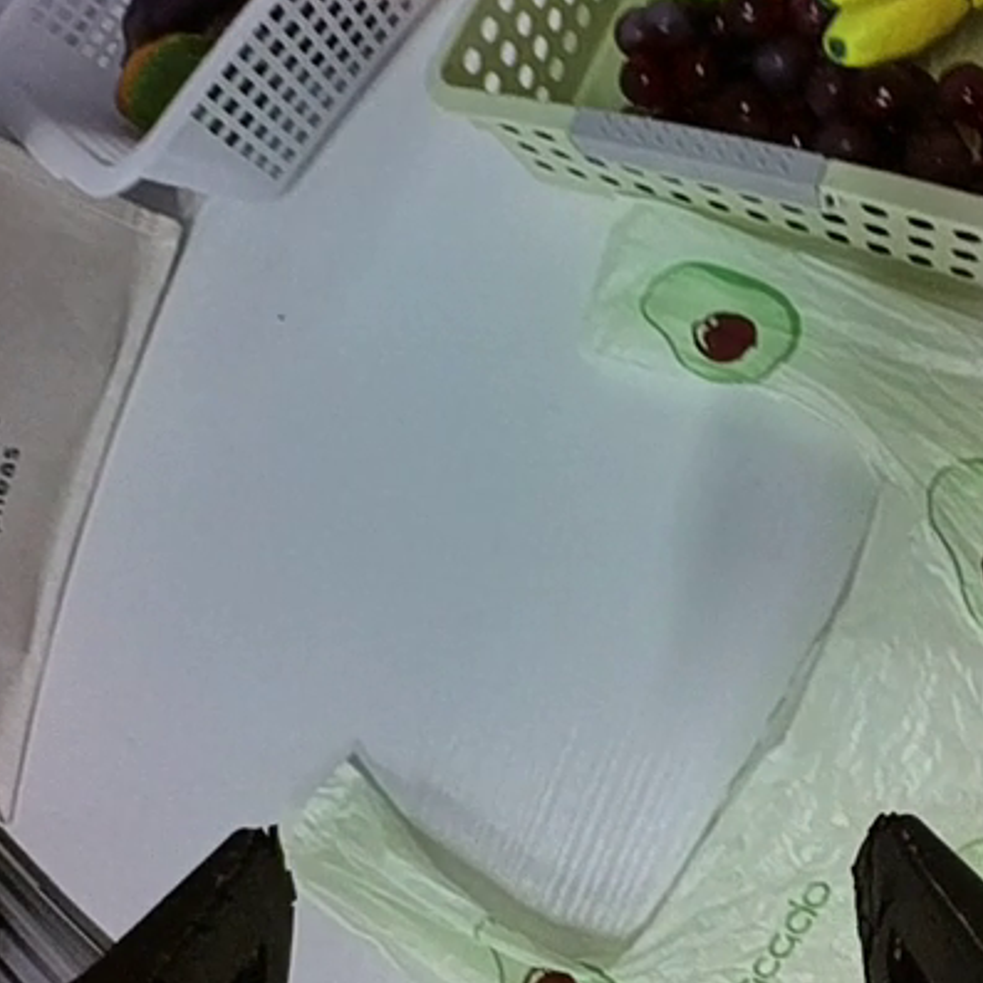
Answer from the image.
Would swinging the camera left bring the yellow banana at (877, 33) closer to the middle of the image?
No
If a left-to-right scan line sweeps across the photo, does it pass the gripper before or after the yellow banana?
Before
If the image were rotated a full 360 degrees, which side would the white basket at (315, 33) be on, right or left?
Left
